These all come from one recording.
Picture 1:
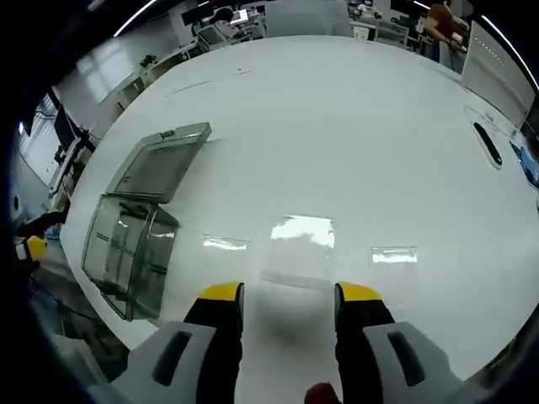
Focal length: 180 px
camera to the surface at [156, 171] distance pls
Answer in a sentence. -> The image puts the surface at [156, 171] at a depth of 18.5 centimetres.
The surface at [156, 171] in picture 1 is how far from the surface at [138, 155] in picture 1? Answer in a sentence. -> Taking depth into account, the surface at [138, 155] in picture 1 and the surface at [156, 171] in picture 1 are 8.9 centimetres apart.
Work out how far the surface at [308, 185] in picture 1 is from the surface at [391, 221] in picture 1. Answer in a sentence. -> As the crow flies, the surface at [308, 185] in picture 1 to the surface at [391, 221] in picture 1 is 8.6 centimetres.
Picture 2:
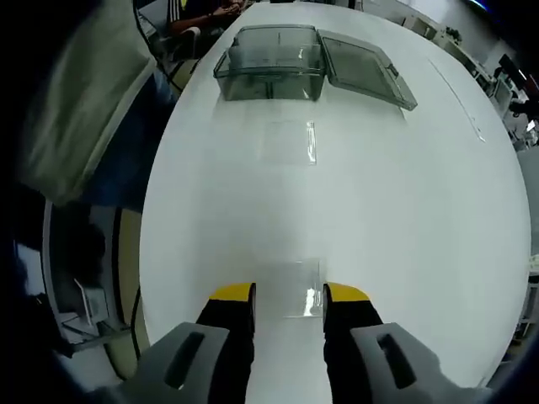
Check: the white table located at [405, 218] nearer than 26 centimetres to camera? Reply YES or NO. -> YES
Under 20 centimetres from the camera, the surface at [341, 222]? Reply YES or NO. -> YES
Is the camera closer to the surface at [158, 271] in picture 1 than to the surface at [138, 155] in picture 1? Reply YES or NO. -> YES
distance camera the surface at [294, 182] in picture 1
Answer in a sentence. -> The depth of the surface at [294, 182] in picture 1 is 17.0 centimetres.
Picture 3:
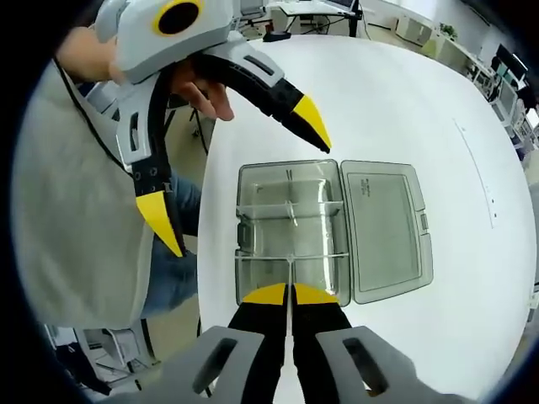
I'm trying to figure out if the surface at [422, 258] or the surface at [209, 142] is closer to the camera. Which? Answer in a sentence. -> Depth-wise, of the surface at [422, 258] and the surface at [209, 142], the nearer is the surface at [422, 258].
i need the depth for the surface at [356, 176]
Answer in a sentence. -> Measured from the camera, the surface at [356, 176] is 20.7 centimetres away.
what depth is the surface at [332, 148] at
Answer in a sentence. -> From the viewpoint of this photo, the surface at [332, 148] is 25.5 centimetres away.
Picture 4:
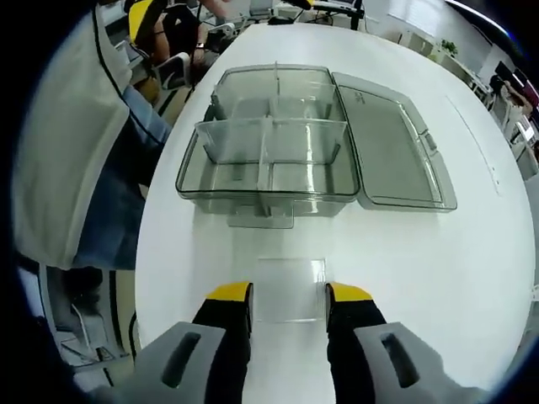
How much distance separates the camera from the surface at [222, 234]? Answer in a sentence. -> The distance from the camera to the surface at [222, 234] comes out to 13.6 centimetres.
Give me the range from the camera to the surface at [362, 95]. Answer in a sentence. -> The z-distance from the camera to the surface at [362, 95] is 16.8 centimetres.
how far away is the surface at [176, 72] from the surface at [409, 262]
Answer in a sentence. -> Between the surface at [409, 262] and the surface at [176, 72], the distance is 132.6 centimetres.
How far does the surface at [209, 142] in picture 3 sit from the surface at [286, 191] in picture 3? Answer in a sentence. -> The surface at [209, 142] in picture 3 lies at a distance from the surface at [286, 191] in picture 3 of about 122.1 centimetres.
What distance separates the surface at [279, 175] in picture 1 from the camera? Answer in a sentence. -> The surface at [279, 175] in picture 1 sits 17.7 centimetres from the camera.
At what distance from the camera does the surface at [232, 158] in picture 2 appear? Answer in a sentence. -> Looking through the camera, the surface at [232, 158] in picture 2 is about 16.0 centimetres away.
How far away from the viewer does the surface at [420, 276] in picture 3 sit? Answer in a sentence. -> Relative to the camera, the surface at [420, 276] in picture 3 sits at a depth of 16.1 centimetres.
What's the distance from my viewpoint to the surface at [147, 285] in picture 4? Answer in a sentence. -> The distance from the camera to the surface at [147, 285] in picture 4 comes out to 11.8 centimetres.
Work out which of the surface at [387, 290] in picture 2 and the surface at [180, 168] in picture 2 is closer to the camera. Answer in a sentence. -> The nearer to the camera, of the surface at [387, 290] in picture 2 and the surface at [180, 168] in picture 2, is the surface at [387, 290] in picture 2.
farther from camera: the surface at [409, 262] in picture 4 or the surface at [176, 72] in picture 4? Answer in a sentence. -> In terms of distance to the camera, between the surface at [409, 262] in picture 4 and the surface at [176, 72] in picture 4 the larger belongs to the surface at [176, 72] in picture 4.
